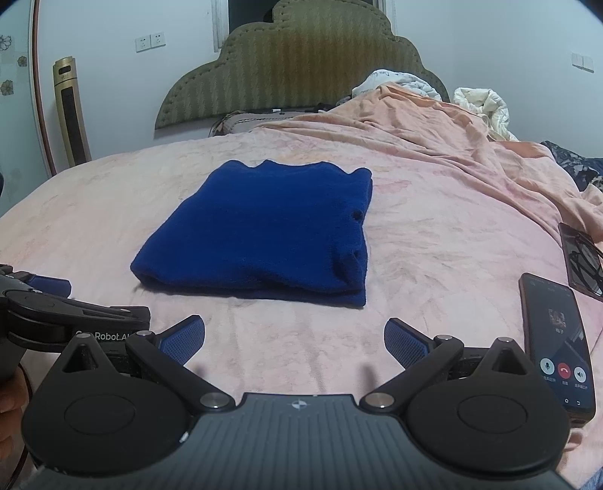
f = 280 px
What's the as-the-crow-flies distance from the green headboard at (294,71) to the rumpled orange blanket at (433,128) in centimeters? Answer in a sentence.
Taking depth into account, the green headboard at (294,71) and the rumpled orange blanket at (433,128) are 112.1 centimetres apart.

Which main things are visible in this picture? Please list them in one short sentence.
The picture shows a bed with a padded headboard, a folded cloth, rumpled bedding, a phone, wall switches and a black gripper.

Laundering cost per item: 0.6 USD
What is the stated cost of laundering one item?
The stated laundering cost is 0.6 USD per item.

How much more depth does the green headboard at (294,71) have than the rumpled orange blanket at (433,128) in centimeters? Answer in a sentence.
Depth-wise, the green headboard at (294,71) exceeds the rumpled orange blanket at (433,128) by 76.5 centimetres.

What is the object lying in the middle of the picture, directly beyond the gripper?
A folded blue cloth

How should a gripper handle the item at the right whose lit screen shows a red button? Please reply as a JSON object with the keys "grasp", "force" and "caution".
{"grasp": "hold by the side edges", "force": "gentle", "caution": "avoid touching the screen buttons"}

